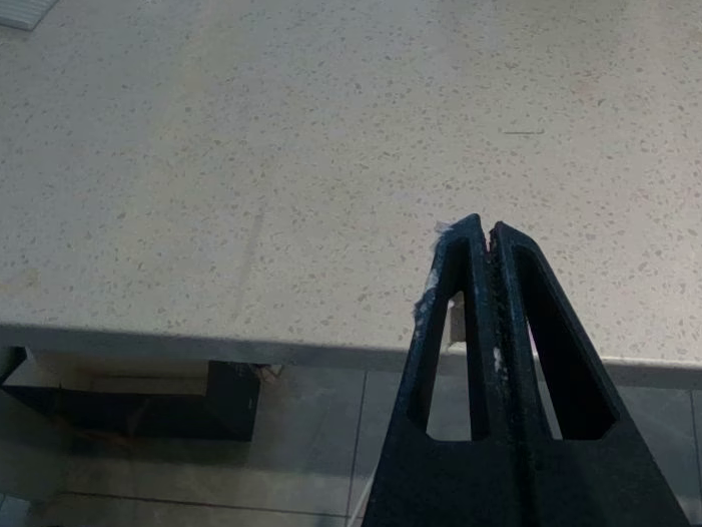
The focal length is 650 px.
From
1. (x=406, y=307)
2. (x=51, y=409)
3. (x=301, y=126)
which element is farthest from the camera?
(x=51, y=409)

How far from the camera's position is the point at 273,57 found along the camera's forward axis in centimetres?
46.6

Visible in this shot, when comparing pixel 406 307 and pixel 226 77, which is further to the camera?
pixel 226 77

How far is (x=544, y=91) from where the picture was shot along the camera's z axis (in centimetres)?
42.0

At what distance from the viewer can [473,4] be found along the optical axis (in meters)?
0.470

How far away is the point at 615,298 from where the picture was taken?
339 mm

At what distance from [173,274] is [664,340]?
10.96 inches

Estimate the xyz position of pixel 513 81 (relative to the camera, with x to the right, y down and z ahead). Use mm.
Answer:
(110, -124, 427)

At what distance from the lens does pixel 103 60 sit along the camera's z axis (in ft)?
1.590

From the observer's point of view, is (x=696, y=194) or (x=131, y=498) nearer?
(x=696, y=194)

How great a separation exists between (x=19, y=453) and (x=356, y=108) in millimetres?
1002

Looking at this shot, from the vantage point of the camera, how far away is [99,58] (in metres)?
0.486

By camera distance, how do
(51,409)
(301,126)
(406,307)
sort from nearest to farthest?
(406,307)
(301,126)
(51,409)

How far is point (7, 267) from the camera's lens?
0.408 m

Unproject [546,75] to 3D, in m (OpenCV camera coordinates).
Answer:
(0.133, -0.129, 0.427)

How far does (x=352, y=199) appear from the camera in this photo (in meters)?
0.395

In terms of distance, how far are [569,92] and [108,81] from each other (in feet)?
1.050

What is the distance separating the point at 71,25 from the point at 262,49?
0.152 meters

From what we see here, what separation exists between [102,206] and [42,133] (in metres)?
0.082

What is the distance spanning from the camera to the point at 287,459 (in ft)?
4.022

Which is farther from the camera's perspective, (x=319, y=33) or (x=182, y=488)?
(x=182, y=488)

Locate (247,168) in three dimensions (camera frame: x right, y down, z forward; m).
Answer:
(-0.064, -0.060, 0.418)

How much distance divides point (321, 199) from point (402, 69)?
0.390ft
